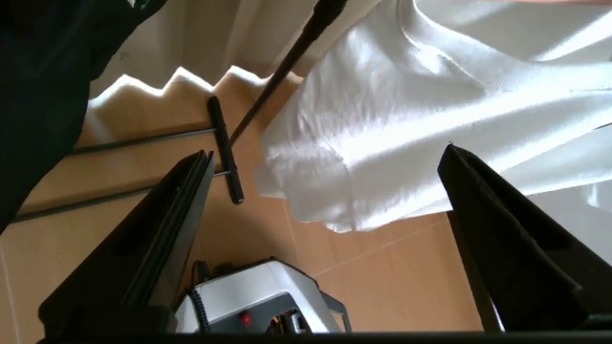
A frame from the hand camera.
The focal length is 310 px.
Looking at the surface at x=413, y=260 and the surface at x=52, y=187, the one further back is the surface at x=413, y=260.
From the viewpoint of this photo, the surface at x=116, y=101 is 1.034 m away.
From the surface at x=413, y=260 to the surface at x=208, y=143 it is 1.016 m.
